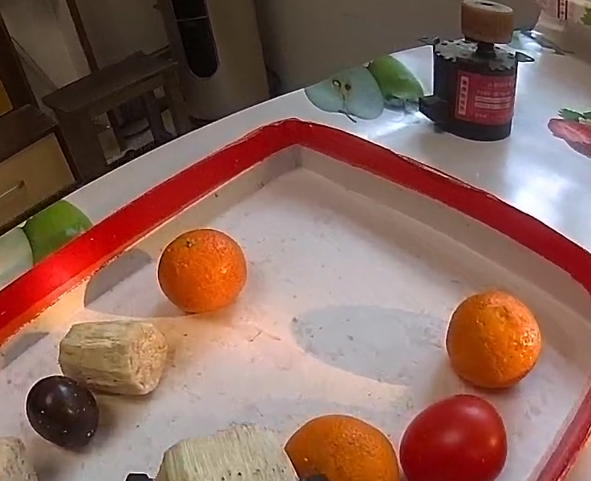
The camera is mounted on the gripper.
Find the depth of point column 123, row 34. -> 1.885 m
Need to know the nearer one: point column 113, row 474 or point column 452, row 186. -> point column 113, row 474
Please determine whether point column 357, row 245 is closer to the camera than point column 124, row 29. Return a boolean. -> true
At what distance from the camera does point column 42, row 226 appear? -> 0.244 m
How far does point column 438, row 201 lie from the point of view of this shot? -> 0.232 m
